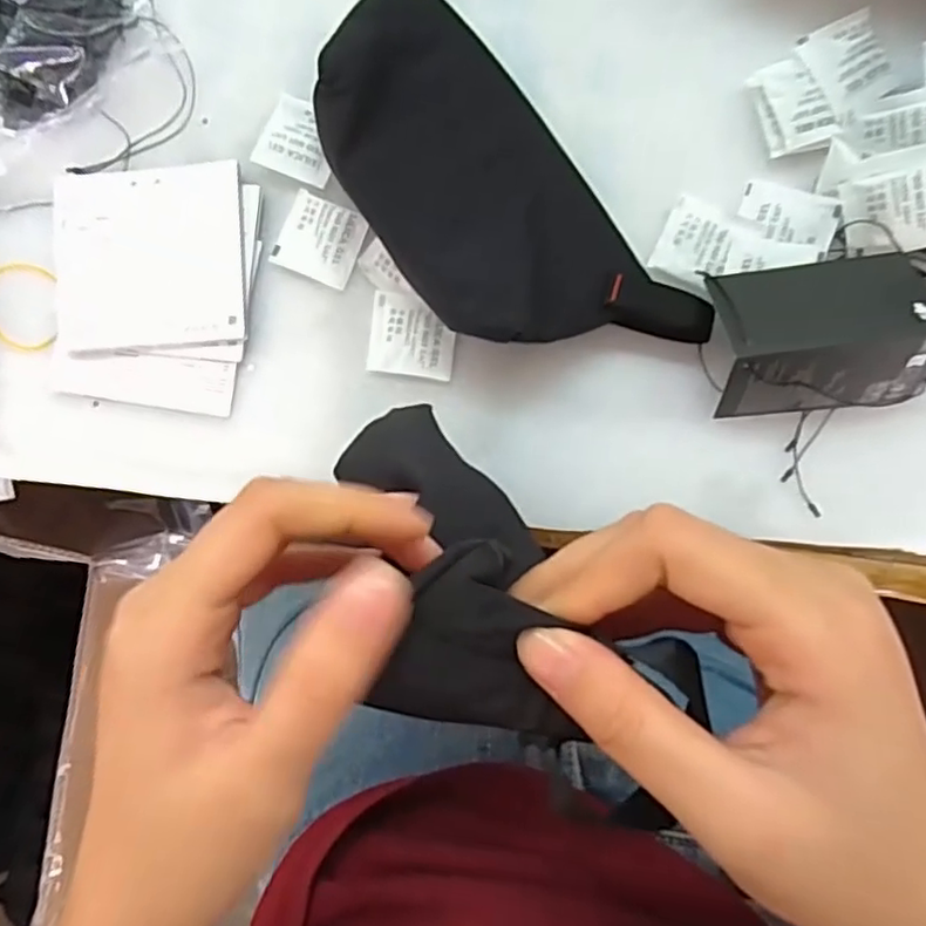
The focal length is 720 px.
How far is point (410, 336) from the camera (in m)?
0.358
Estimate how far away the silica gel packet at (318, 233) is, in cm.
36.4
